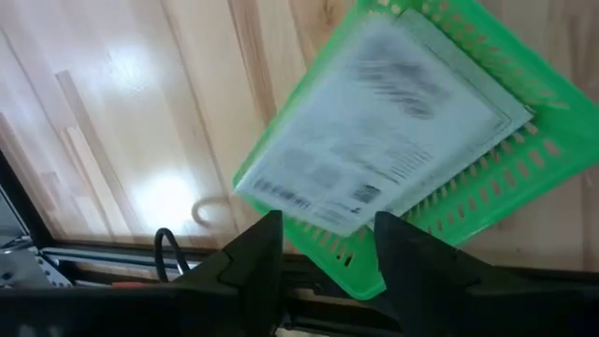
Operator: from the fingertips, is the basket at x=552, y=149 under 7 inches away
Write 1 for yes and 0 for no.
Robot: 1
